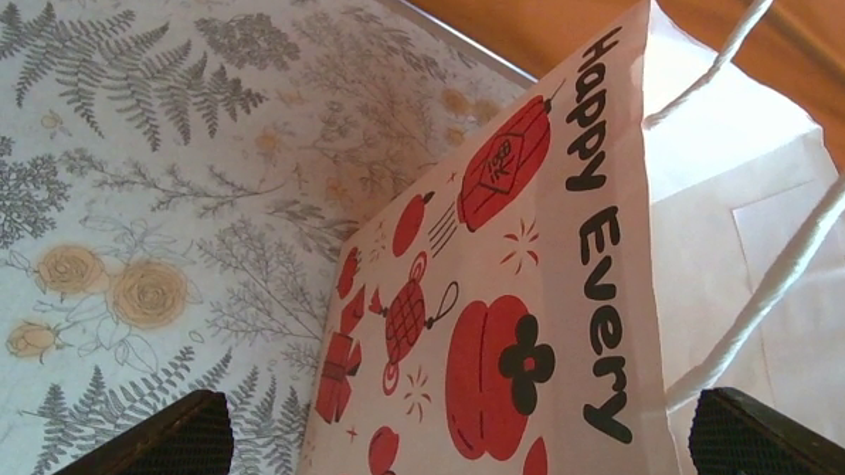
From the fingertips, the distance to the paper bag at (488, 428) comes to 0.095 metres.
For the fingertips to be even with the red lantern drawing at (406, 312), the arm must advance 0.141 metres.
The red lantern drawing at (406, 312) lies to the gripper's left.
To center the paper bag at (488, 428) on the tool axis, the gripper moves 0.009 metres right and 0.070 metres down.
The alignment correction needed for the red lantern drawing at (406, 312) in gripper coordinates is 0.025 metres left and 0.078 metres down.
